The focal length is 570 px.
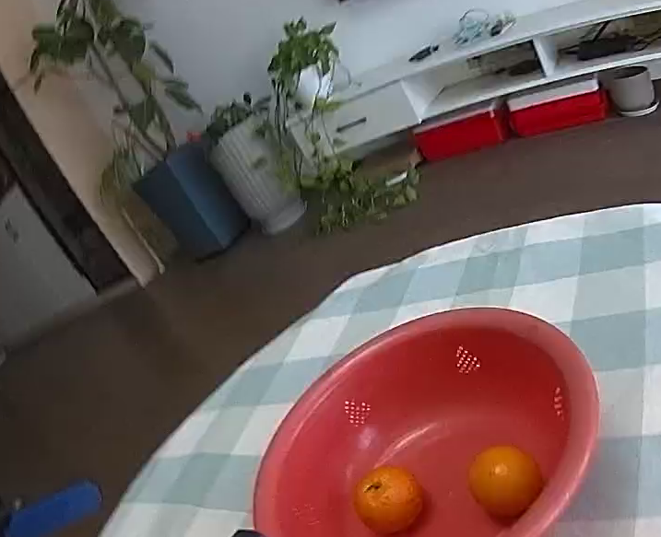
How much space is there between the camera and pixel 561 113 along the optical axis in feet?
5.978

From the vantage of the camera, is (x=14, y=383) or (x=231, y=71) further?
(x=14, y=383)

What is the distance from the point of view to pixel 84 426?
84.23 inches

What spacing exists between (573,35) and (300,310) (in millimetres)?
1318

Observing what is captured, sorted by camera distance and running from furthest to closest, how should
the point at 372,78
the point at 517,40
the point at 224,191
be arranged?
1. the point at 224,191
2. the point at 372,78
3. the point at 517,40

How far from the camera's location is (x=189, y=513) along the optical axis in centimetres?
40.1

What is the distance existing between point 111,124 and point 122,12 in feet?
2.111

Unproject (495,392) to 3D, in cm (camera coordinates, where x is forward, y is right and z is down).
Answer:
(31.9, 9.7, 7.3)

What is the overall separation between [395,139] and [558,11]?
0.861 meters

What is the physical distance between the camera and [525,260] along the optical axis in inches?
17.47

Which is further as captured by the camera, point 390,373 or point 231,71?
point 231,71

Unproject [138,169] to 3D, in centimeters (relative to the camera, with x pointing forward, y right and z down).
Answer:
(275.2, -99.0, -52.7)

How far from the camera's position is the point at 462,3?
194.1 cm

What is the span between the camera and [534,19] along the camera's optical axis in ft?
5.819

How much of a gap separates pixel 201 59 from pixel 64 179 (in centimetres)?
109.8

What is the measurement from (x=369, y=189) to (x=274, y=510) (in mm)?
1883

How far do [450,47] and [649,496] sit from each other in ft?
6.377

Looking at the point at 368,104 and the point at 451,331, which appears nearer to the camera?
the point at 451,331

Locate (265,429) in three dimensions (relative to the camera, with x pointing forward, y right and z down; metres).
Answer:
(0.440, -0.055, 0.125)

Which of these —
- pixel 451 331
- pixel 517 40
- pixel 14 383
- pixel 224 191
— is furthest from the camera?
pixel 14 383

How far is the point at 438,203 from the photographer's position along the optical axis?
1.862 m

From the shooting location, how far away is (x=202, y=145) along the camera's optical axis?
2.470 meters

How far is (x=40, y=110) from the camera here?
2.747 meters
